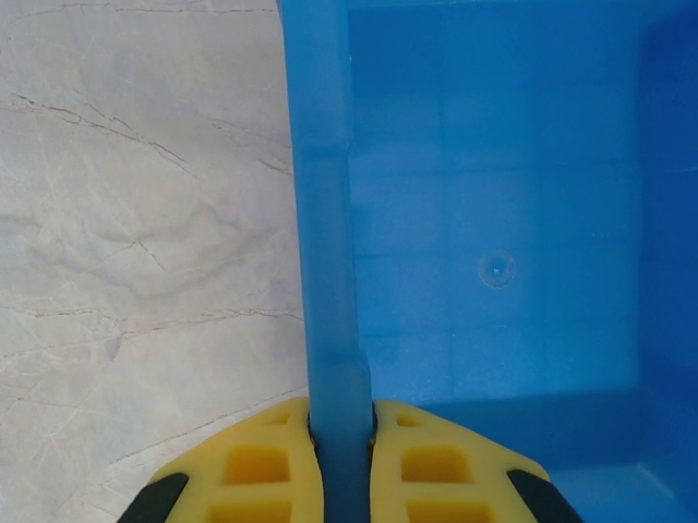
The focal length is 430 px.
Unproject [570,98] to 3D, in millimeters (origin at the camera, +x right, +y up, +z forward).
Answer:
(95, 69, 177)

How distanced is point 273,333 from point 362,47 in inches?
4.91

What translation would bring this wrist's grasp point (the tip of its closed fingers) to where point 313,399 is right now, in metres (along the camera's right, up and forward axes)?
(-0.006, 0.011, -0.018)

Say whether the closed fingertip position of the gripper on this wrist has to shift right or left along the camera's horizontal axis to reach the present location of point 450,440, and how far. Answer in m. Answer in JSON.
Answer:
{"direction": "right", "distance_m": 0.017}

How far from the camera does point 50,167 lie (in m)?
0.18

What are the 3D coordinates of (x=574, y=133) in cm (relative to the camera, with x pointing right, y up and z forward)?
(9.7, 5.4, 17.8)

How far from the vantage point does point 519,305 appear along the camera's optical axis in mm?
185

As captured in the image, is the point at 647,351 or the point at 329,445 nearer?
the point at 329,445

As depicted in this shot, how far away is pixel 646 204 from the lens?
7.08 inches

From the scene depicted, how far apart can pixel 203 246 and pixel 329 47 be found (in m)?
0.13

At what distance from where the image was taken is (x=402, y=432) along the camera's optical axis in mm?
73

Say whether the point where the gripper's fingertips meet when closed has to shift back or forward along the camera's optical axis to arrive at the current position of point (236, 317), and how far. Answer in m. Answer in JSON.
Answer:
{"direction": "forward", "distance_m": 0.092}

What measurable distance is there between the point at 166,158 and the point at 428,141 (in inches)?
4.29

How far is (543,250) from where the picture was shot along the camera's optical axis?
18.3cm

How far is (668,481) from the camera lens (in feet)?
0.59

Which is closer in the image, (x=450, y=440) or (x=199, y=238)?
(x=450, y=440)

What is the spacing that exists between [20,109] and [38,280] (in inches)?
2.79

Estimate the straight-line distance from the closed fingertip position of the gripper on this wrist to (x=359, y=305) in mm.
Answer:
91

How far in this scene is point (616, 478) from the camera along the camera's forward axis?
0.19m

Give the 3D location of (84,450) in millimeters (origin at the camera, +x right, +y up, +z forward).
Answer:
(-114, -83, 187)

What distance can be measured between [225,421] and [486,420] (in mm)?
116

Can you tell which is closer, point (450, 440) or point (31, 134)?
point (450, 440)

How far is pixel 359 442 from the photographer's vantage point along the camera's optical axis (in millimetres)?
72

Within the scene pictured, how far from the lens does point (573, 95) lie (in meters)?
0.18

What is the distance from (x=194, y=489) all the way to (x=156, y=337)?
140 millimetres
